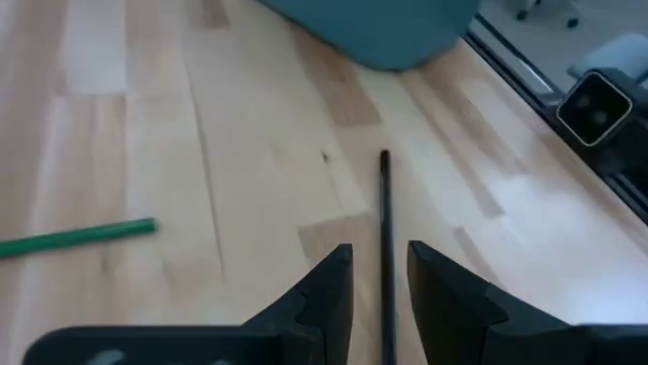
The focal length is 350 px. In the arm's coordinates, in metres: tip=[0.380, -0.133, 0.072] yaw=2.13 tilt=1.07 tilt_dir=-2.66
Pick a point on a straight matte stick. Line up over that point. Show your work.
Straight matte stick: pixel (384, 157)
Spot straight below the gripper: (347, 342)
Offset right in the image ≈ 0.026 m
Offset up in the image ≈ 0.122 m
Image right, in the arm's axes = (cos(yaw), sin(yaw)) = (cos(2.13), sin(2.13)) = (-0.531, 0.848)
Image up, in the arm's axes = (-sin(yaw), cos(yaw)) = (-0.848, -0.531)
Move = offset right * image right + offset up * image up = 0.026 * (-0.531, 0.848) + 0.122 * (-0.848, -0.531) = (-0.117, -0.043) m
Target = tip + move = (0.380, -0.133) + (-0.117, -0.043) = (0.263, -0.176) m
Length of the move = sqrt((-0.117)^2 + (-0.043)^2) = 0.125 m
Lined up before moving (within 0.02 m)? 0.125 >= 0.02, so no
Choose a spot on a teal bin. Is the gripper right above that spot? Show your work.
Teal bin: pixel (389, 32)
Spot straight below the gripper: (347, 342)
Offset right in the image ≈ 0.027 m
Offset up in the image ≈ 0.219 m
Image right, in the arm's axes = (cos(yaw), sin(yaw)) = (cos(2.13), sin(2.13)) = (-0.531, 0.848)
Image up, in the arm's axes = (-sin(yaw), cos(yaw)) = (-0.848, -0.531)
Move = offset right * image right + offset up * image up = 0.027 * (-0.531, 0.848) + 0.219 * (-0.848, -0.531) = (-0.200, -0.093) m
Target = tip + move = (0.380, -0.133) + (-0.200, -0.093) = (0.180, -0.226) m
Length of the move = sqrt((-0.200)^2 + (-0.093)^2) = 0.221 m
Lined up (within 0.02 m)? 0.221 >= 0.02, so no
